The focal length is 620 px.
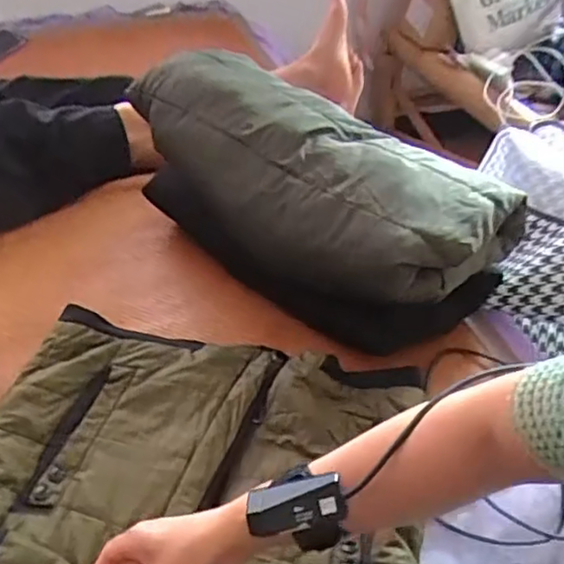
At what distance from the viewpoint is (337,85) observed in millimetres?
1267

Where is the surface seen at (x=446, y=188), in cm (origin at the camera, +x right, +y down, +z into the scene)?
(18.3, -10.4, 68.9)

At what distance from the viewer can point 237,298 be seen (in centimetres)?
89.0

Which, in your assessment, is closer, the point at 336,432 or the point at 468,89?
the point at 336,432

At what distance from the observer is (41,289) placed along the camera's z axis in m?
0.840

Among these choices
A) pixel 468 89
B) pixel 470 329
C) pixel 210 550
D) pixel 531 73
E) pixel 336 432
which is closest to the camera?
pixel 210 550

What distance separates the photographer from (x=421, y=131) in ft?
6.573

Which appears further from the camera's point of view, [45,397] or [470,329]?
[470,329]

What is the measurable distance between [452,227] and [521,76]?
106.4 centimetres

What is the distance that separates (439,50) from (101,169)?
110.7 centimetres

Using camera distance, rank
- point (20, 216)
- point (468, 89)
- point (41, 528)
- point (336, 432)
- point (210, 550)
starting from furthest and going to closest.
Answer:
point (468, 89) > point (20, 216) > point (336, 432) > point (41, 528) > point (210, 550)

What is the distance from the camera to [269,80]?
812 millimetres

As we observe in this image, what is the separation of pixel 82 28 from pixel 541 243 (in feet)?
3.466

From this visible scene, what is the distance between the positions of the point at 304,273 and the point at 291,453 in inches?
7.92

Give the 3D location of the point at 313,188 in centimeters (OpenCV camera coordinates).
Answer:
(3.6, -10.5, 70.0)

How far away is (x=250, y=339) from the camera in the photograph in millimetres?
840

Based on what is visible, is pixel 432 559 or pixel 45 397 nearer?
pixel 432 559

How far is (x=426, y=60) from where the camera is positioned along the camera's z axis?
1770mm

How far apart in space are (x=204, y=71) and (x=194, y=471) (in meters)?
0.479

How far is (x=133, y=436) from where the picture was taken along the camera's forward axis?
66.0cm

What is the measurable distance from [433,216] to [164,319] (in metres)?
0.378

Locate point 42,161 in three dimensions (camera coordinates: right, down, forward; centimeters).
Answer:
(-36.8, -18.6, 97.7)

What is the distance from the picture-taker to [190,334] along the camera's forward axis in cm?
80.6
